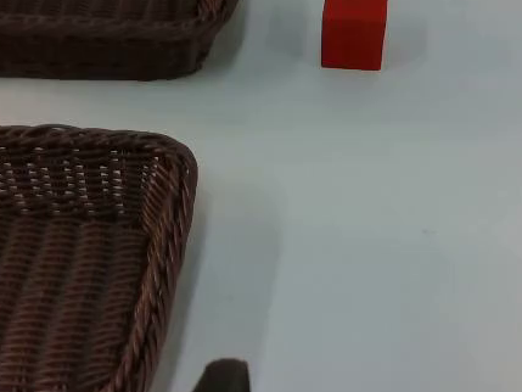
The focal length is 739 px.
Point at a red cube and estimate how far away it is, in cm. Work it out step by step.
Location: (355, 22)
Endpoints: (323, 23), (386, 27)
Size in the image = sqrt((386 - 323)^2 + (27 - 23)^2) = 63 px
Physical size ≈ 4.8 cm
Depth = focal length * physical size / size in the image = 739 * 4.8 / 63 = 56.3 cm
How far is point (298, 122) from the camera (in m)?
0.561
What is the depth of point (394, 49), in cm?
61.5
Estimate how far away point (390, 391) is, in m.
0.418
